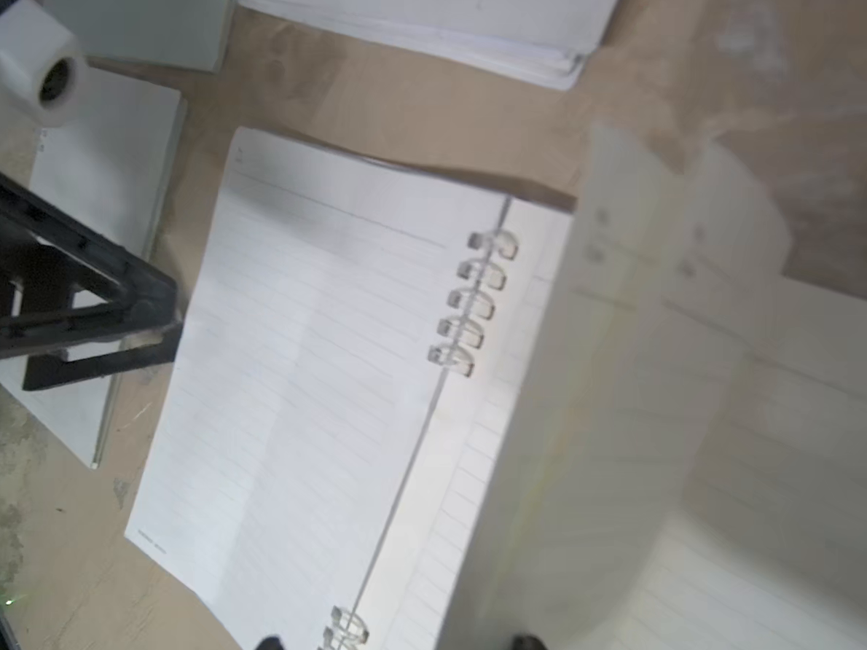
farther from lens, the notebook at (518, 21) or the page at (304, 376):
The page
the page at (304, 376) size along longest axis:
0.213 metres
